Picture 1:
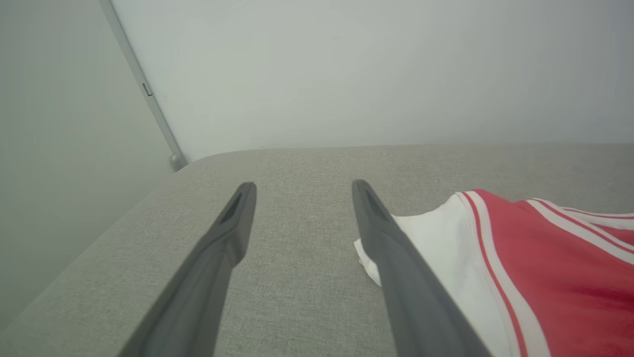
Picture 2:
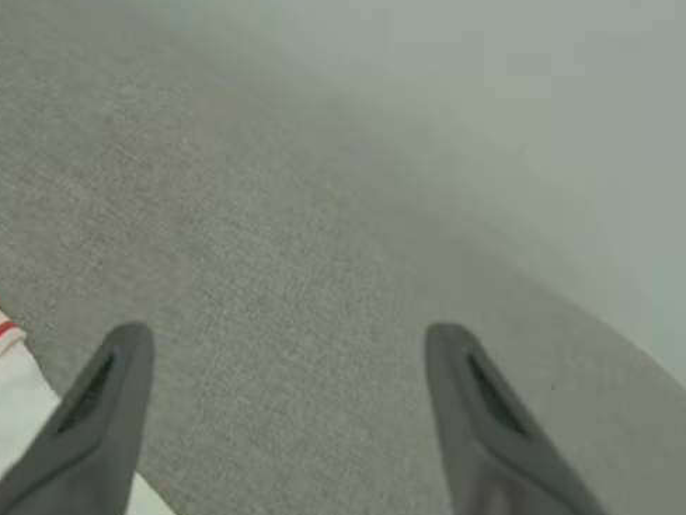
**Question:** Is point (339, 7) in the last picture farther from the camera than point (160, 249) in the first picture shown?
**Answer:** yes

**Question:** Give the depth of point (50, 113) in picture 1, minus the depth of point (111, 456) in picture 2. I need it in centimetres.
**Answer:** 39cm

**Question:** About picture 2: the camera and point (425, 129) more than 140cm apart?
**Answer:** no

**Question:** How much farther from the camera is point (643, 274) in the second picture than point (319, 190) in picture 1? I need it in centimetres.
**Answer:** 27cm

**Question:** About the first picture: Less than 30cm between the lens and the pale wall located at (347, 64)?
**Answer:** no

